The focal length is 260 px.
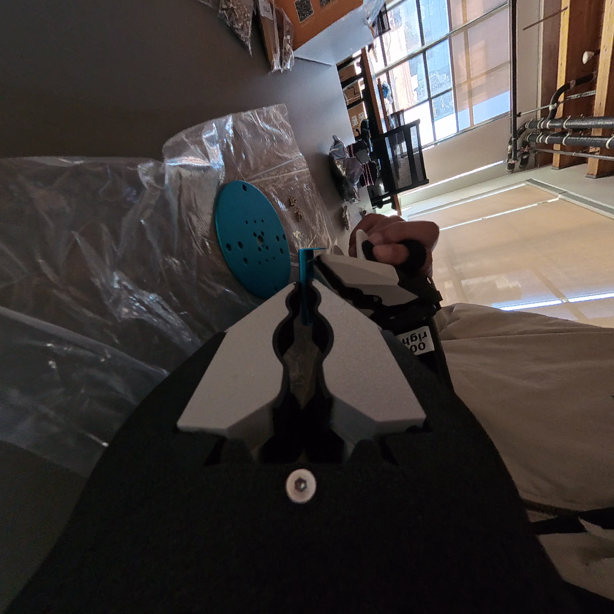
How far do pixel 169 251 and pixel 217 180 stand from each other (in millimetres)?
61

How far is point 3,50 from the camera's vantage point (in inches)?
2.92

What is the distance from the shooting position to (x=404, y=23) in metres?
4.537

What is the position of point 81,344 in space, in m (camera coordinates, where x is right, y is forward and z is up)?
(-0.069, 0.079, -0.011)

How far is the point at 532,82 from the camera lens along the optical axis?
14.426 ft

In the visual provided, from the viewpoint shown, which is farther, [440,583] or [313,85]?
[313,85]

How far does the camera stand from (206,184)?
0.458ft

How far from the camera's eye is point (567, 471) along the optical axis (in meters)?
0.213

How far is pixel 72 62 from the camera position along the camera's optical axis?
90mm

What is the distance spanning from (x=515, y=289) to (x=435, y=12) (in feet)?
17.012

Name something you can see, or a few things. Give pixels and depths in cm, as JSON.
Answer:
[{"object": "blue perforated round plate", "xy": [252, 242], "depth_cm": 16.8}, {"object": "blue perforated metal U-bracket", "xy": [305, 265], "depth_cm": 15.0}]

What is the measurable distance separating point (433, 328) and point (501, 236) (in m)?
4.044

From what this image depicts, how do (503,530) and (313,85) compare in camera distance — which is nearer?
(503,530)

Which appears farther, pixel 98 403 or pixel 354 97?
pixel 354 97

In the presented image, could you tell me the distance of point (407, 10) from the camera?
4.438m

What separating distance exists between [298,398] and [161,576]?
15.7 cm

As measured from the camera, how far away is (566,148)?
3.951m

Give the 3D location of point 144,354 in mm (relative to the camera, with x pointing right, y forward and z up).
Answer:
(-60, 95, -18)
